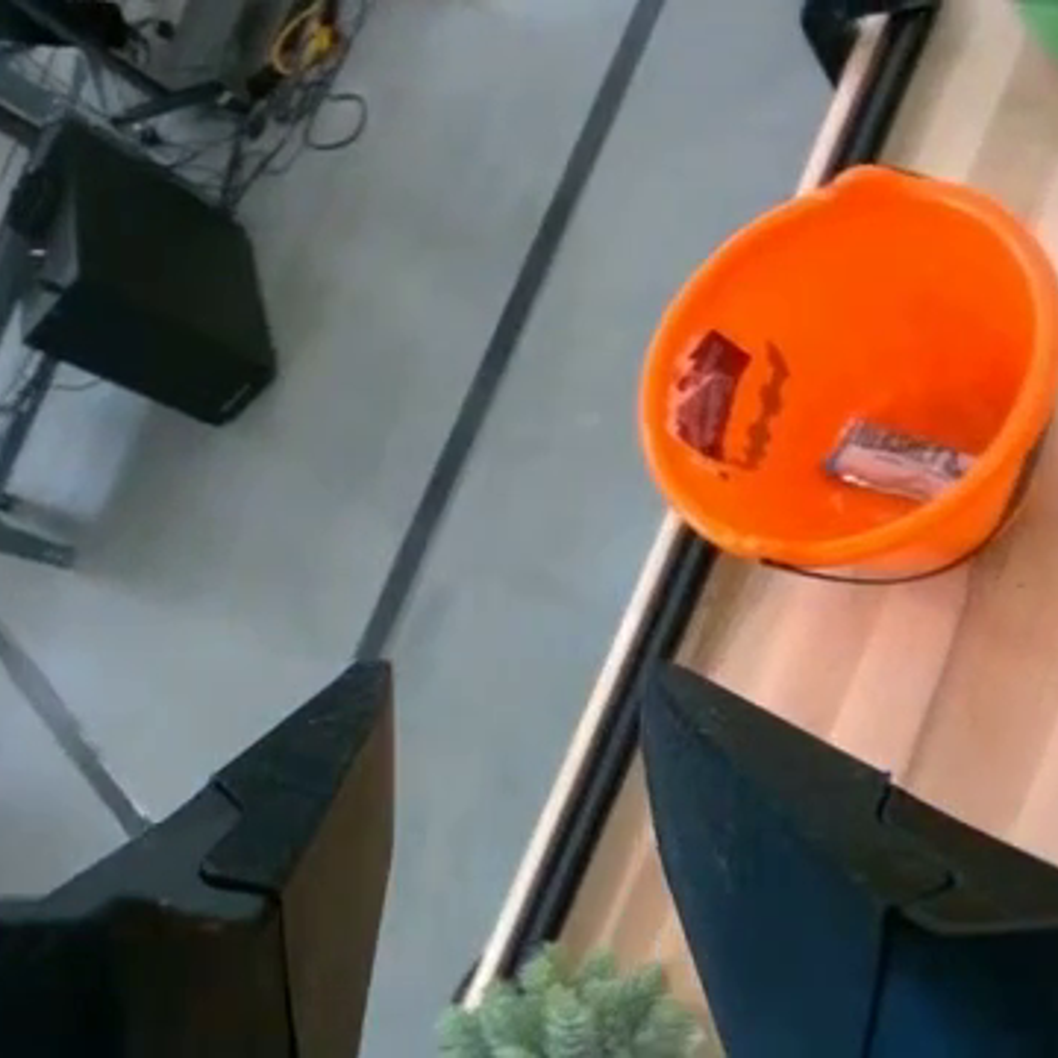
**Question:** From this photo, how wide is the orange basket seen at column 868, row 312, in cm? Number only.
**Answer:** 16.8

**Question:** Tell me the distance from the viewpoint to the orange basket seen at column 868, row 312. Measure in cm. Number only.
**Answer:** 45.6

